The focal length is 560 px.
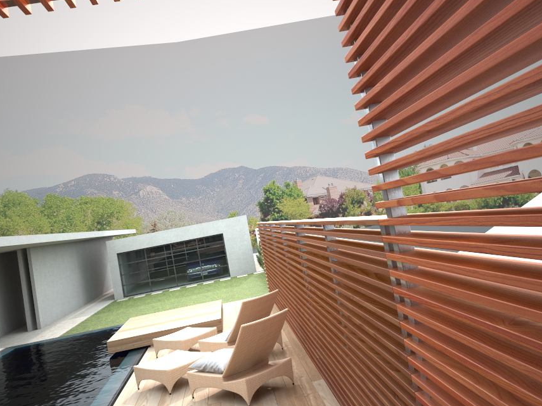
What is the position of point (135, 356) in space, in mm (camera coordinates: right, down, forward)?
(-2231, 2517, 9450)

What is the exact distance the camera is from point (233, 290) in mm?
21487

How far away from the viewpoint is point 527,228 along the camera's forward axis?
12.9 metres

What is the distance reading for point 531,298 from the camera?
1.67m

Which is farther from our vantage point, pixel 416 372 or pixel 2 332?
pixel 2 332

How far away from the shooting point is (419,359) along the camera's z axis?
2766 millimetres

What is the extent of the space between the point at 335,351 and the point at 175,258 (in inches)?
893

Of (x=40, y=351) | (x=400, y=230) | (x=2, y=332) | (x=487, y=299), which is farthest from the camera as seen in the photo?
(x=2, y=332)

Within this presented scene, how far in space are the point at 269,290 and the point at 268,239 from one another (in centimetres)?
213

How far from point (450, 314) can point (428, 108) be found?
30.4 inches

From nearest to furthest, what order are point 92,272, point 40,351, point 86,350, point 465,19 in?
point 465,19 < point 86,350 < point 40,351 < point 92,272

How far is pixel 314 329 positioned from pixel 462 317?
4.43 m

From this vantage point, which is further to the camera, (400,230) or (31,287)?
(31,287)

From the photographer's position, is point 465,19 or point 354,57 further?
point 354,57

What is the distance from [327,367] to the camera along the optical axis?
5.82 metres

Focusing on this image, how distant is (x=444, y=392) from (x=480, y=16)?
1.66 m

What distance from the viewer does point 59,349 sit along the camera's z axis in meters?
11.5

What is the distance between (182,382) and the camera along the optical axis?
7.31 metres

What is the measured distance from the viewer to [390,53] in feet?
7.19

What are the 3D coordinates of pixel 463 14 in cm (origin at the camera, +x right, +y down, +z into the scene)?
(55, -53, 155)

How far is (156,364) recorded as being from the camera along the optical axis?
732cm

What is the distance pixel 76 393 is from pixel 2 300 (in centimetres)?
1546

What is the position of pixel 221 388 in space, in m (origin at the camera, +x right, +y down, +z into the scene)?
(-0.53, 1.96, 6.14)
